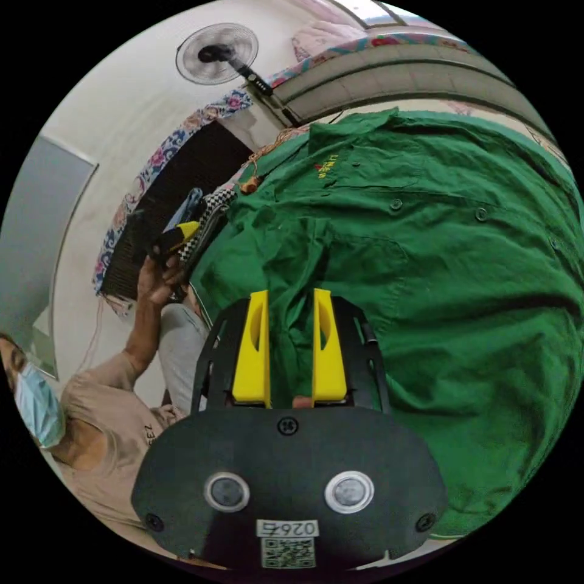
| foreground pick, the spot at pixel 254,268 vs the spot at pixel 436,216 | the spot at pixel 436,216 |
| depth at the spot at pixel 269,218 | 0.34 meters |
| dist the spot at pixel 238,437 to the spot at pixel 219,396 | 0.02 meters |
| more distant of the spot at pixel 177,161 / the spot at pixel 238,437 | the spot at pixel 177,161 |
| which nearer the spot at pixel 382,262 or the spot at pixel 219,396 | the spot at pixel 219,396 |
